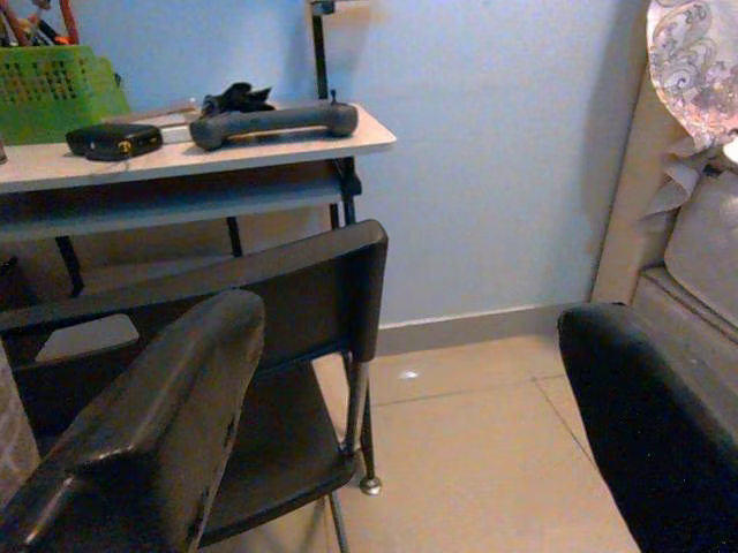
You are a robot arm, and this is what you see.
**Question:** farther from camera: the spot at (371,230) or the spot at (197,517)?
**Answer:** The spot at (371,230).

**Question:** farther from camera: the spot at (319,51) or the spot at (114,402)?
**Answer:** The spot at (319,51).

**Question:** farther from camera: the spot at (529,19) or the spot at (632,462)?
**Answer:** The spot at (529,19).

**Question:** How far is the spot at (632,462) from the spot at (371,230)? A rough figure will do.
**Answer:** Approx. 9 inches.

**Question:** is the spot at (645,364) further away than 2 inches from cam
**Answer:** Yep.

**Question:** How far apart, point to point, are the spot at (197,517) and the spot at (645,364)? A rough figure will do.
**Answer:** Approx. 3 inches.

